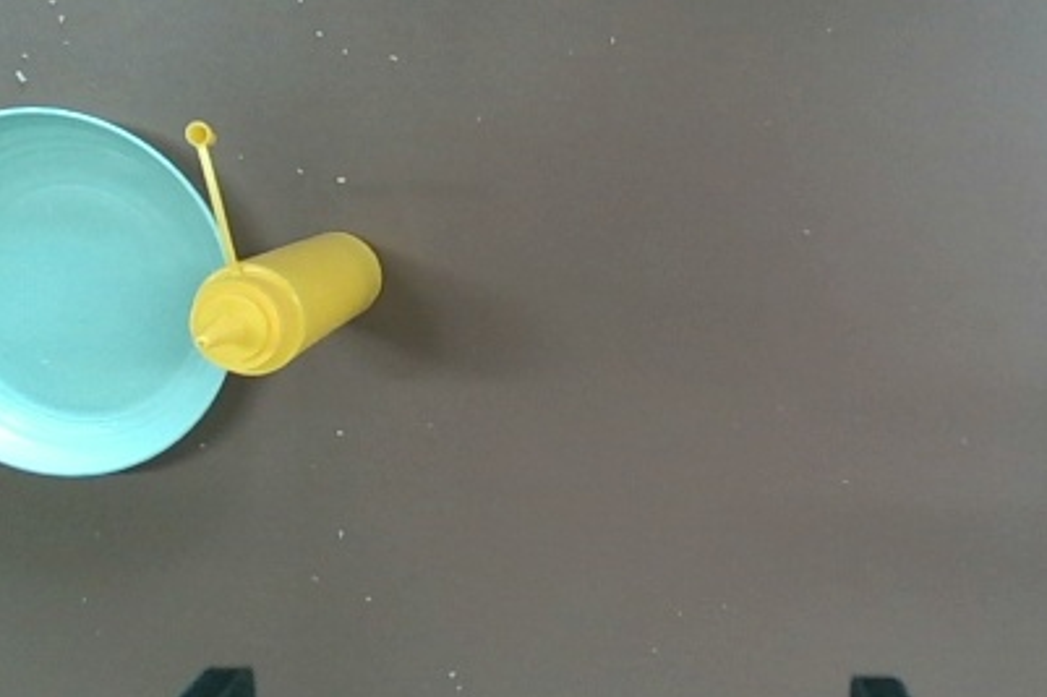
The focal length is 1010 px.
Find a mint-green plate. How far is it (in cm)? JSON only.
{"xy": [43, 249], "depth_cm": 54.8}
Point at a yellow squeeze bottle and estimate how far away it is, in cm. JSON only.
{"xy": [270, 306], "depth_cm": 40.4}
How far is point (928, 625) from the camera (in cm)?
58.8
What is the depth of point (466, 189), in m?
0.54
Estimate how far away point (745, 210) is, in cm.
54.5
